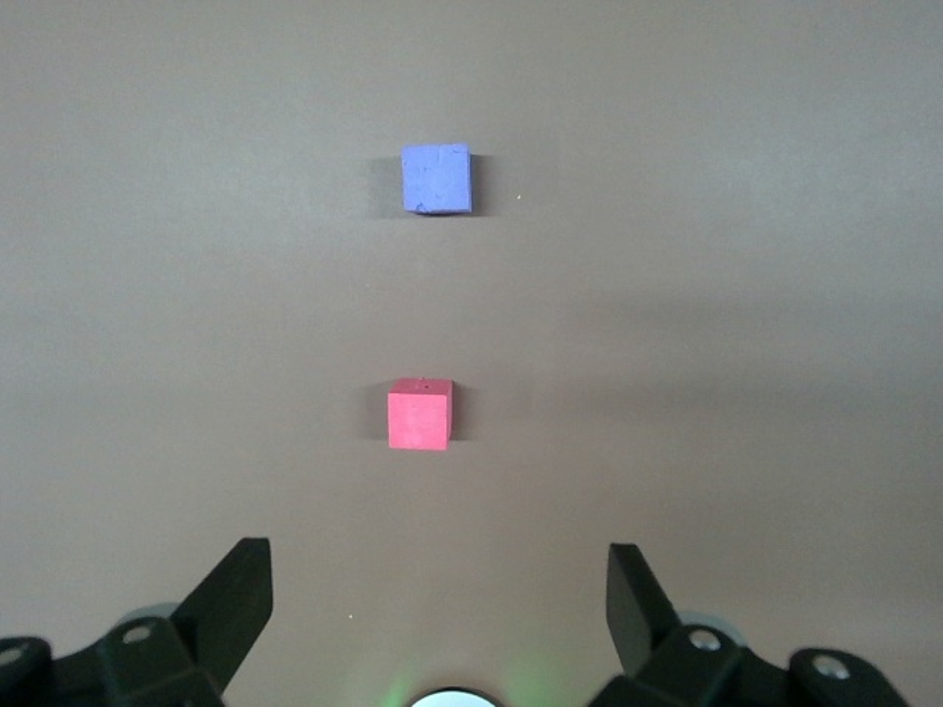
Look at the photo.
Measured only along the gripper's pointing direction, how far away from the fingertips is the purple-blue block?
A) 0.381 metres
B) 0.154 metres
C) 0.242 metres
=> A
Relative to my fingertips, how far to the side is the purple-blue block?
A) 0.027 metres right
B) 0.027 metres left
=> B
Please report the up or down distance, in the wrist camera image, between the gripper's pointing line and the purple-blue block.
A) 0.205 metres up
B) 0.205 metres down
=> A
